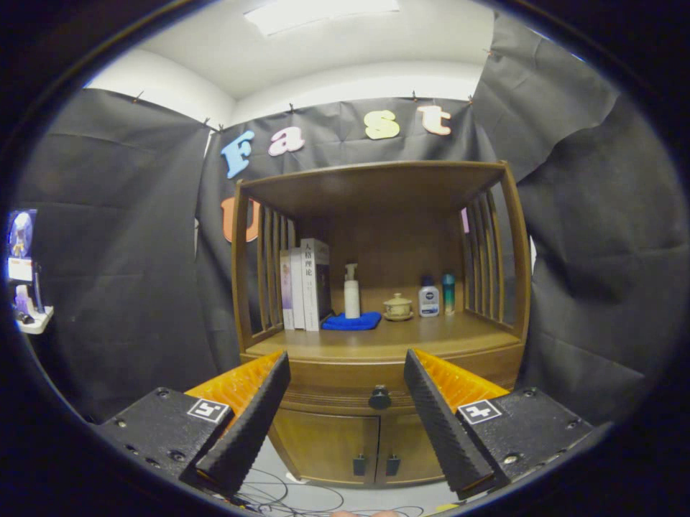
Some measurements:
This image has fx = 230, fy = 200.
From this vantage point, how far off is the dark round knob near (379, 396)? (Unit: cm)
30.5
Q: distance between the countertop stand books near (305, 285) and the lidded cup near (397, 306)? (Unit: cm)
25.7
I'd like to know the distance between the pump bottle near (352, 290) and the dark round knob near (379, 396). (Unit: cm)
39.4
Checking: how far is the wooden cabinet near (382, 345) from the point at (182, 162)? (Unit: cm)
144.0
Tell which is farther away: the blue cloth near (351, 322) or the pump bottle near (352, 290).
pump bottle
What's the distance to the wooden cabinet near (382, 345) from the camera position? (Unit: cm)
43.1
need distance the blue cloth near (351, 322) to the point at (438, 194)
(Unit: cm)
42.9
Depth to the countertop stand books near (305, 285), please. (Unit: cm)
57.3
